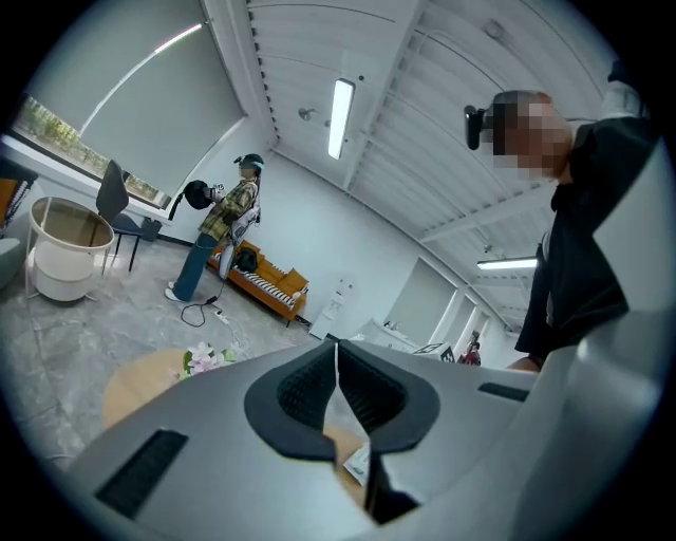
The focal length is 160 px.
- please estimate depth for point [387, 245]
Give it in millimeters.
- 3319 mm
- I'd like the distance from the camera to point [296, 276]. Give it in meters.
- 2.946 m
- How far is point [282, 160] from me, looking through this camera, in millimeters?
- 3100 mm
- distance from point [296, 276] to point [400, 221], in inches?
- 96.7 in
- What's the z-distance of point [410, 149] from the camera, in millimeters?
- 1688 mm
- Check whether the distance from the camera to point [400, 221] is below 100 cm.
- no
